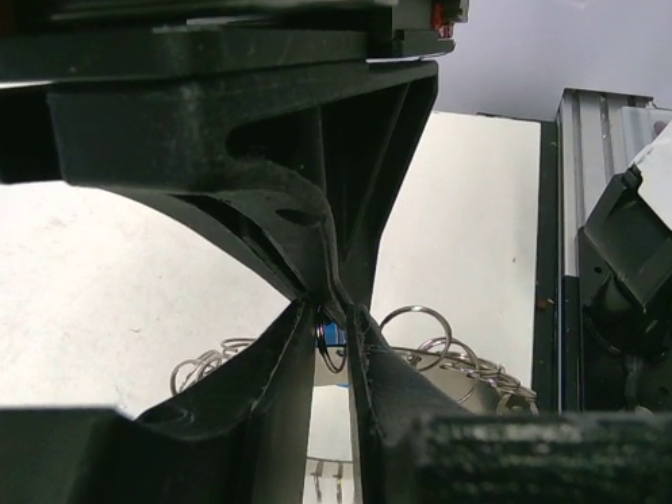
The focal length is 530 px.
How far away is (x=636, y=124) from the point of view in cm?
55.7

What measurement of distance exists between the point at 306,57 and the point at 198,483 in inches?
2.30

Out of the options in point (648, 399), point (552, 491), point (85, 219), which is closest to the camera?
point (552, 491)

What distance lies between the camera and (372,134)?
0.434 ft

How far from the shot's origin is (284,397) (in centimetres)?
9.2

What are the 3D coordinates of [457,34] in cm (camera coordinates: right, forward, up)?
(13.2, 57.0, 23.5)

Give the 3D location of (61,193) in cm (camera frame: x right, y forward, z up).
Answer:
(-28.2, 54.9, 6.0)

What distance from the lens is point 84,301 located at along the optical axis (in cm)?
46.1

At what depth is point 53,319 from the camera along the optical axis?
0.45 metres

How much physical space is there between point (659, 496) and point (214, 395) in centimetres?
6.5

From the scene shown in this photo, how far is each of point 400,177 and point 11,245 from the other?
485 millimetres

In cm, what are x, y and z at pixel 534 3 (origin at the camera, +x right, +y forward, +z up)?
(20.0, 52.6, 25.0)

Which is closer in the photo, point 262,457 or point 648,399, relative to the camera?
point 262,457

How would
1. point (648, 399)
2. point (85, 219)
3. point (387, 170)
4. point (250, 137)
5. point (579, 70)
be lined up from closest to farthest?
point (250, 137) < point (387, 170) < point (648, 399) < point (85, 219) < point (579, 70)

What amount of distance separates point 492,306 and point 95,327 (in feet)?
1.08

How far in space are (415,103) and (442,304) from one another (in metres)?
0.31

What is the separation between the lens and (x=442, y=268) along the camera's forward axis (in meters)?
0.46

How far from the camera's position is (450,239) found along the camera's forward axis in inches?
18.75

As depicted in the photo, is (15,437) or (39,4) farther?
(39,4)

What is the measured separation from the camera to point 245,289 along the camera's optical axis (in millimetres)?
458

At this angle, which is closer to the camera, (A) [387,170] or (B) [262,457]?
(B) [262,457]

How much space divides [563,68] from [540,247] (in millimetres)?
232

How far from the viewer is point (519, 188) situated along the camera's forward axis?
51.1 cm
